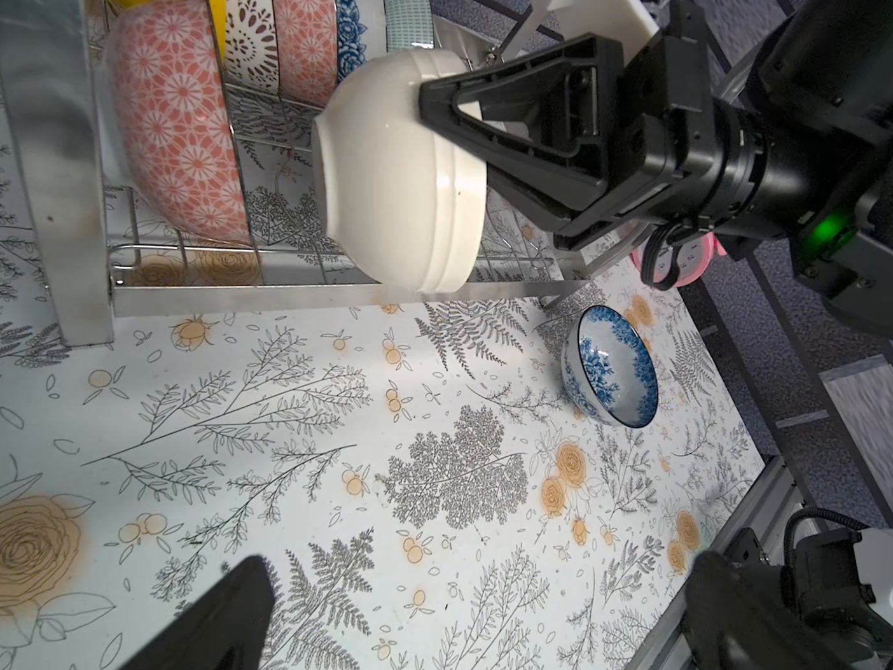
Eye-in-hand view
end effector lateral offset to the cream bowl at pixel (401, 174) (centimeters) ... left by 3.0
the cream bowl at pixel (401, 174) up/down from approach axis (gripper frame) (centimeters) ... up by 6.2
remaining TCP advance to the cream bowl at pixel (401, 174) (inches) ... 4.8
